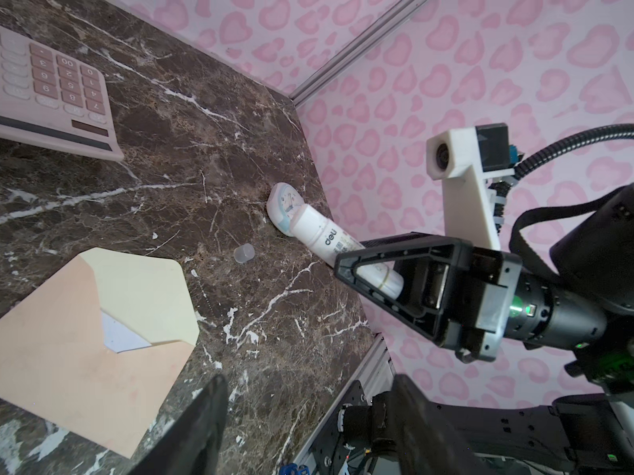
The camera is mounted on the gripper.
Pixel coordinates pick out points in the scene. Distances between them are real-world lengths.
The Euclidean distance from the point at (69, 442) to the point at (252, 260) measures twenty-nine centimetres.
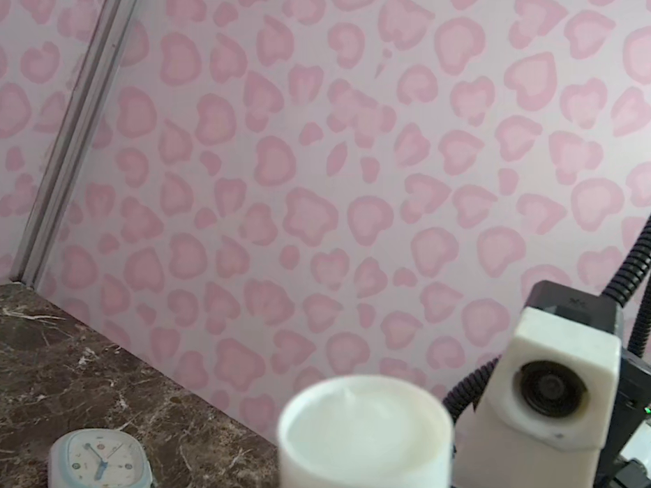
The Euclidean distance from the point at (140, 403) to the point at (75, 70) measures forty-six centimetres.
